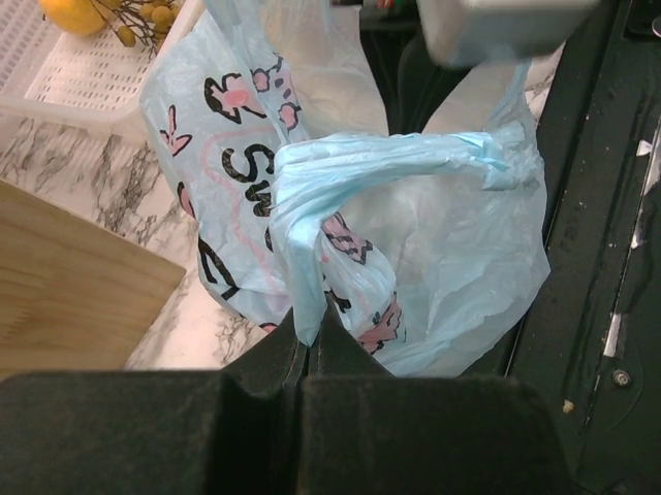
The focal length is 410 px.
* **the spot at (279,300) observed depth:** 228 millimetres
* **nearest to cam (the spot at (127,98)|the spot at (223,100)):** the spot at (223,100)
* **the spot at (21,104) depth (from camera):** 413 millimetres
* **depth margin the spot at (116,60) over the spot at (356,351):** 447 millimetres
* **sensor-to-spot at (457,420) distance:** 31 millimetres
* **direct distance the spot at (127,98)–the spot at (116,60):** 73 millimetres
